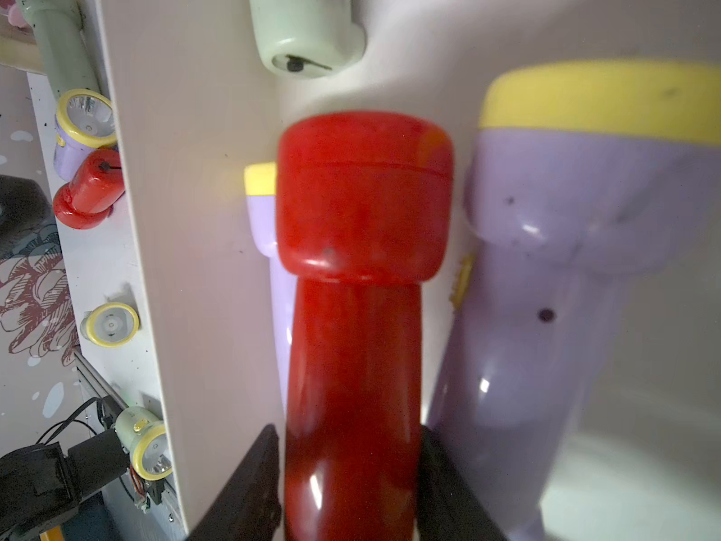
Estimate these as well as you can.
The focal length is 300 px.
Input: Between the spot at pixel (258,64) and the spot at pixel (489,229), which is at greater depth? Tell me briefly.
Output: The spot at pixel (258,64) is deeper.
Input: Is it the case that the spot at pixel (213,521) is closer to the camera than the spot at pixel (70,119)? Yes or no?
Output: yes
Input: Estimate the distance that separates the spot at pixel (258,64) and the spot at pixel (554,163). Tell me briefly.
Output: Close to 11.9cm.
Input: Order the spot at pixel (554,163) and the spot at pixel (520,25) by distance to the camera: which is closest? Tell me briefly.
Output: It's the spot at pixel (554,163).
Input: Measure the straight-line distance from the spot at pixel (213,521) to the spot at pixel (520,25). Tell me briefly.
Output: Just about 14.2cm.
